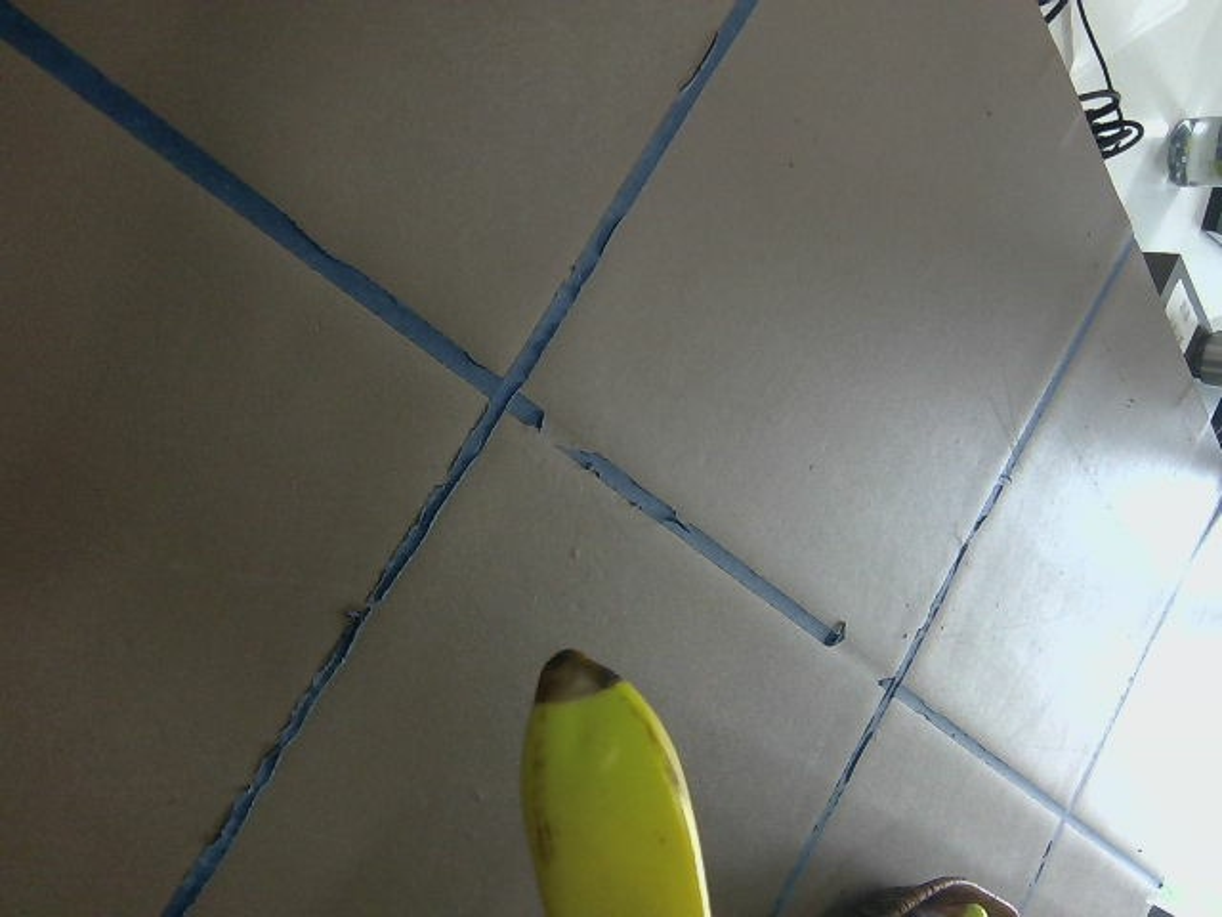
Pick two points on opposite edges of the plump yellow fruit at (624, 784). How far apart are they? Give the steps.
Real span ≈ 3.0 cm
Edge pixels: (523, 802), (682, 775)
Span in the image = √((682 − 523)² + (802 − 775)²) = 161 px
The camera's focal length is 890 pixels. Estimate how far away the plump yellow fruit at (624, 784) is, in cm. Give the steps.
Distance from the camera = focal length × real span / span in the image = 890 × 3.0 / 161 = 16.6 cm
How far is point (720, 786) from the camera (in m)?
0.535
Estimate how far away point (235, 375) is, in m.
0.317
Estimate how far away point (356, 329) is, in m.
0.339
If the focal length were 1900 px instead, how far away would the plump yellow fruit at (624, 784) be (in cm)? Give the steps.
Distance from the camera = focal length × real span / span in the image = 1900 × 3.0 / 161 = 35.4 cm
